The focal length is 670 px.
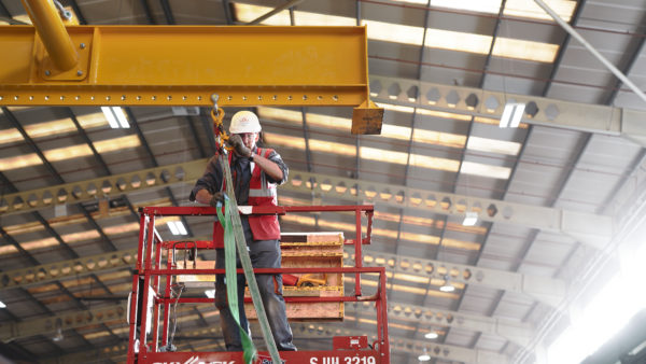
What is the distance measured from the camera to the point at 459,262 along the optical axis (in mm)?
25906

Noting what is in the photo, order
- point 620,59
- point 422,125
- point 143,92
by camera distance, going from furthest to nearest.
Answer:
point 422,125, point 620,59, point 143,92

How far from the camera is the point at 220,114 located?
6188 millimetres

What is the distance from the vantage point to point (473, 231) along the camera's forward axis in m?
23.7

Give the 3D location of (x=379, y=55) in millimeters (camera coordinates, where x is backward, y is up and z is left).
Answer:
(-16875, 3178, -1420)

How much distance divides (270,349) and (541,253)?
830 inches

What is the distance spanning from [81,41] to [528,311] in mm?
25312

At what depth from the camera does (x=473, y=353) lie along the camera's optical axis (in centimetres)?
3391

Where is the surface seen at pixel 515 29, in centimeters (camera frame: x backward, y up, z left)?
(-1512, 343, -433)

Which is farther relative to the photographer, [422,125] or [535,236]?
[535,236]

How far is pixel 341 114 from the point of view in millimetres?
19562

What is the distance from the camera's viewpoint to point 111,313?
32031 millimetres

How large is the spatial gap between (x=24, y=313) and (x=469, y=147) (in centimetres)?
2377

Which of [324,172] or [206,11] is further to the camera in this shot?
[324,172]

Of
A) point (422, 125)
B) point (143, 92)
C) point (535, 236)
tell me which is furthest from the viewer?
point (535, 236)

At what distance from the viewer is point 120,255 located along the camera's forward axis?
26812mm

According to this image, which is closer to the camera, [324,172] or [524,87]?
[524,87]

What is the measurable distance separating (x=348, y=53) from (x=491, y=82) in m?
10.5

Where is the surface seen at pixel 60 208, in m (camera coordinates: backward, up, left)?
(-22.31, -0.88, 8.71)

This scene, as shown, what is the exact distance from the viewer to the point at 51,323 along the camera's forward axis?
32.1 metres

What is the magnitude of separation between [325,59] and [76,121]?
50.0ft

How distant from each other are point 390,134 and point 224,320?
14.4 m

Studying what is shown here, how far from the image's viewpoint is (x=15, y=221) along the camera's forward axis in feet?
81.6
